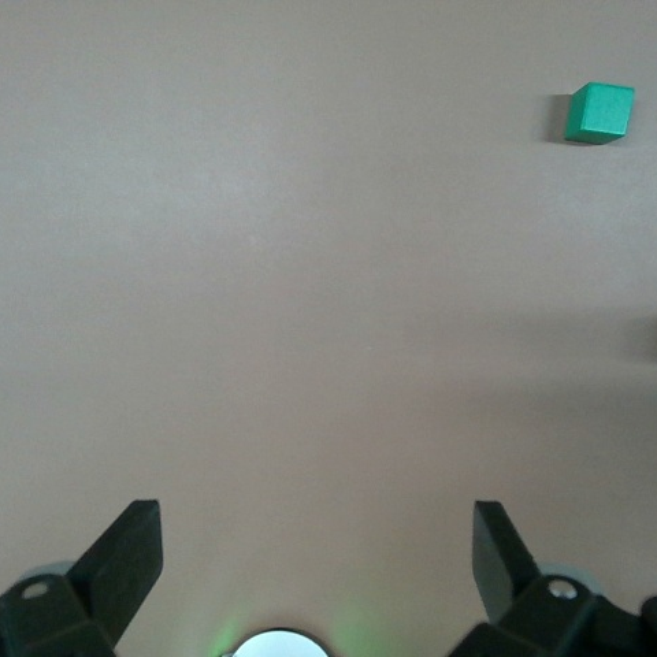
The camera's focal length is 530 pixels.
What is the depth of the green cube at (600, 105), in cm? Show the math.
Real size ≈ 6.0 cm
Opposite edges: (594, 143), (604, 84)
Apparent size = √((604 − 594)² + (143 − 84)²) = 60 px
Depth = focal length × real size ÷ apparent size = 530 × 6.0 ÷ 60 = 53.0 cm
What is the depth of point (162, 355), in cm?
66.4
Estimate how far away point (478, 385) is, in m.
0.660
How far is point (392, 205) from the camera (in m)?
0.625
